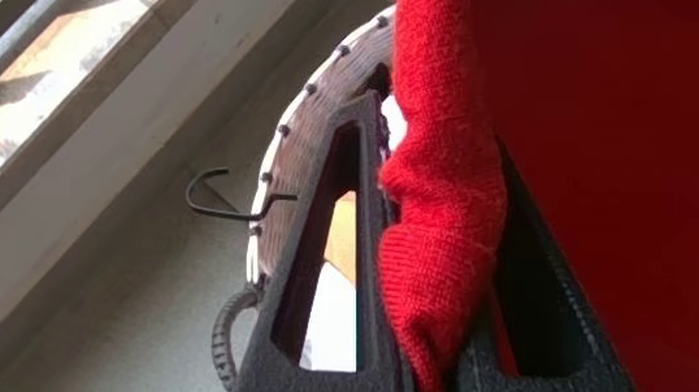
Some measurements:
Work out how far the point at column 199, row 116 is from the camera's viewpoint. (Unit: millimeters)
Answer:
Around 996 millimeters.
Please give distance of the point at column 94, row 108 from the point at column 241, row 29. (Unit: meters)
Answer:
Around 0.212 meters.
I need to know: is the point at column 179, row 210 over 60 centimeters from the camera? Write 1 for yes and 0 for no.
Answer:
1
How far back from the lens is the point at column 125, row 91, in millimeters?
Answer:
Around 839 millimeters.
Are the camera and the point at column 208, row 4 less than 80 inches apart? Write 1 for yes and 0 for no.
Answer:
1
